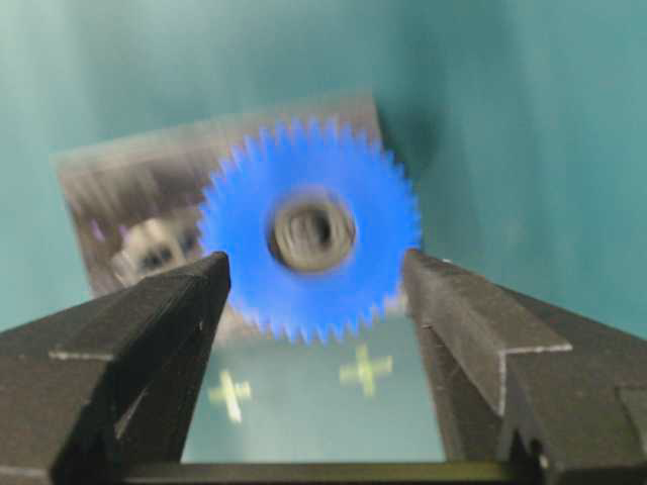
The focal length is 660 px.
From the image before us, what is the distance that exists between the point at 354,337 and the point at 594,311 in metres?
0.117

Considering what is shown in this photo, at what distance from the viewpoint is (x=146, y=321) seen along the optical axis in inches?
4.18

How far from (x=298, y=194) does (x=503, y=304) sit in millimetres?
148

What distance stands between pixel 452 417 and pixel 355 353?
0.208 m

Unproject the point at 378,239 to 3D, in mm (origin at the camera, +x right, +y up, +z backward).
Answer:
(23, 5, -251)

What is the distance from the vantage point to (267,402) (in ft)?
1.106

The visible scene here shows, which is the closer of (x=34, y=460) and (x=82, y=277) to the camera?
(x=34, y=460)

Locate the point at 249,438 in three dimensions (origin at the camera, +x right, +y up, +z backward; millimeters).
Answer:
(-37, -97, -342)

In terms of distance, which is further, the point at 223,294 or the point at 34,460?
the point at 223,294

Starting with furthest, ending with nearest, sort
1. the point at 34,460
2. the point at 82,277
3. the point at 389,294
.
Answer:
the point at 82,277 > the point at 389,294 > the point at 34,460

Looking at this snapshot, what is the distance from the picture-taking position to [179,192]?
11.64 inches

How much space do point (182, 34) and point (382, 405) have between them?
205 mm

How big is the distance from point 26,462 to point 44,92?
10.92 inches

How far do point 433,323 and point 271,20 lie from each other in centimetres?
21.5

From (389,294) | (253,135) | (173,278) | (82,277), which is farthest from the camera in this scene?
(82,277)

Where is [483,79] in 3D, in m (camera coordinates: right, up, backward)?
(0.075, 0.079, -0.301)

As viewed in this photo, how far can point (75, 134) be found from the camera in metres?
0.320

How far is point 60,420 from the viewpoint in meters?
0.079

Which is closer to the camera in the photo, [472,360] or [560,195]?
[472,360]

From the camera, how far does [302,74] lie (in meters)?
0.307

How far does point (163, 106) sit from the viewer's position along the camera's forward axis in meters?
0.314

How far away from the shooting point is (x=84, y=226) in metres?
0.301

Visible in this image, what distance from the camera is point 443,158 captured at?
309mm
